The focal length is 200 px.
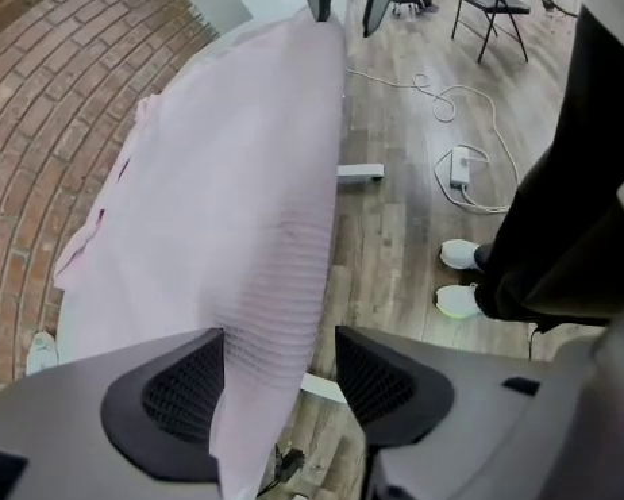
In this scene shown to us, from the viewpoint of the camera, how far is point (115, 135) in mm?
352

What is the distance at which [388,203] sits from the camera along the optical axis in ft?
2.867

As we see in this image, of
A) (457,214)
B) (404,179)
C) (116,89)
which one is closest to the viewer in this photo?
(116,89)

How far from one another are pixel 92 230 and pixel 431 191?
112.2 cm

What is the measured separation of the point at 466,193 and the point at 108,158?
1274 millimetres

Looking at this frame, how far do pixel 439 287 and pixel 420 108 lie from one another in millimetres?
960

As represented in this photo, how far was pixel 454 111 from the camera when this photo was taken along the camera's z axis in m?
0.871

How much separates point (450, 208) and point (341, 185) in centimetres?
50.3

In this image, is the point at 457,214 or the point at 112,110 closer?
the point at 112,110

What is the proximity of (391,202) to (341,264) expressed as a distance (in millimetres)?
353

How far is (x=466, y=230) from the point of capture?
729 mm

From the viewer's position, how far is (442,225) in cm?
77.0

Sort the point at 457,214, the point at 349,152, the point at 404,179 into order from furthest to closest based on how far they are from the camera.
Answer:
the point at 349,152 → the point at 404,179 → the point at 457,214

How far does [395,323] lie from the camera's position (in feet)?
2.406

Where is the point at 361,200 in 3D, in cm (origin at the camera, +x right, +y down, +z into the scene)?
(23.1, -22.5, 92.0)

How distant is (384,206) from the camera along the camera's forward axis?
2.876 ft

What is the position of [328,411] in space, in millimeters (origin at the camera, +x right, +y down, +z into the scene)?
(84, 632, 694)

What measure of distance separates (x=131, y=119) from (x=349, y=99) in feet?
4.069

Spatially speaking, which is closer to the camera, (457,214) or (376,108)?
(457,214)

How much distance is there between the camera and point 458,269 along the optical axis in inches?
27.87

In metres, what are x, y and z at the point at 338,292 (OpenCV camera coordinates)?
(0.110, 0.176, 0.838)

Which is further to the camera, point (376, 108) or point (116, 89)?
point (376, 108)

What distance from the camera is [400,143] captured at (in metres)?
0.931
